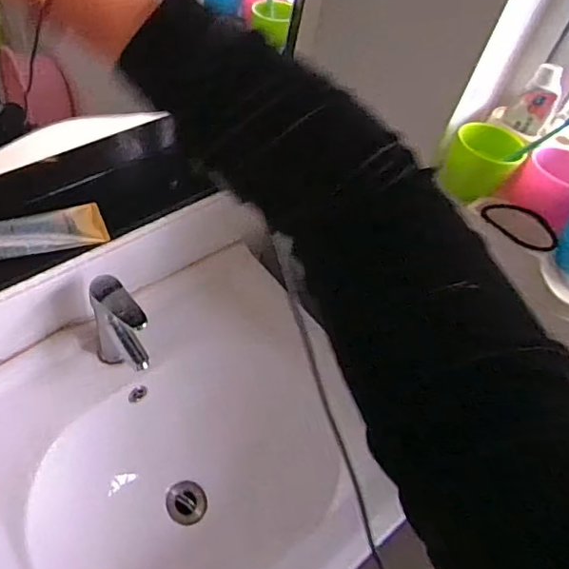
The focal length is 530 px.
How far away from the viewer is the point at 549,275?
0.640 meters

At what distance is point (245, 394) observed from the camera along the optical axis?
0.926 m

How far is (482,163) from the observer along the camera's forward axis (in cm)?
64.4

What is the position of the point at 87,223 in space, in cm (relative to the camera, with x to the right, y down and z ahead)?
(-22.6, -6.9, 57.3)

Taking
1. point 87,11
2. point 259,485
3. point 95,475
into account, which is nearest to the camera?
point 87,11

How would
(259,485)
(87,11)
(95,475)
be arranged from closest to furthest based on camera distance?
(87,11), (95,475), (259,485)

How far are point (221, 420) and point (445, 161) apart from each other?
0.538 metres

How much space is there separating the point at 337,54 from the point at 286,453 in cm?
61.8

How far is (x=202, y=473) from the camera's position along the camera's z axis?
2.988ft

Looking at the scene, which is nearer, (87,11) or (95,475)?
(87,11)

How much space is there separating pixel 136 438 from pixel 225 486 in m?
0.165

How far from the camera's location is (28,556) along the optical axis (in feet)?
2.215

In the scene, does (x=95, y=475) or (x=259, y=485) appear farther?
(x=259, y=485)

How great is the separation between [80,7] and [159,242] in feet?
2.076

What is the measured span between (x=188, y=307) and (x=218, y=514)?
1.066 feet

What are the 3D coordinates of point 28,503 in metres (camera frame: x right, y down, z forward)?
(-0.342, 0.286, 0.710)

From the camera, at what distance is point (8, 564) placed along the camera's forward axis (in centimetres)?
65.4

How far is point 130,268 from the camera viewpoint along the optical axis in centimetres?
86.6

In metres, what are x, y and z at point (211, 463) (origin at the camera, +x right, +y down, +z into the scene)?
(-0.128, 0.283, 0.918)

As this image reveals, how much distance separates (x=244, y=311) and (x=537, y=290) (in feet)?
1.416

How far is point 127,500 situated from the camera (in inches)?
33.30

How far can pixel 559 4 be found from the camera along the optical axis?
625 mm
